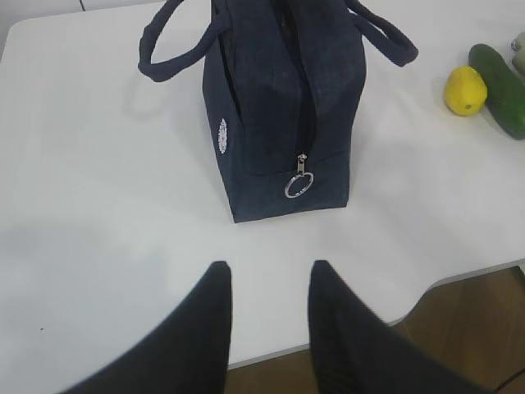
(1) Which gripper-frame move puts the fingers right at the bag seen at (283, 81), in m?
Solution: Move the gripper 0.01 metres right, 0.04 metres up and 0.20 metres forward.
